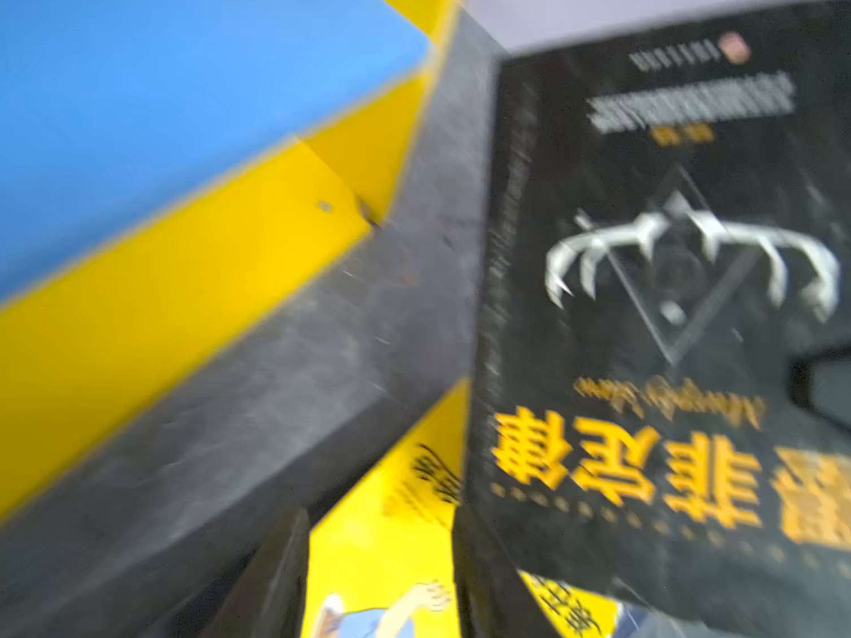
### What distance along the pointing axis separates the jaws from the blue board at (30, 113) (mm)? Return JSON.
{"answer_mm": 85}

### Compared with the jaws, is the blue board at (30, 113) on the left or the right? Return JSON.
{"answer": "left"}

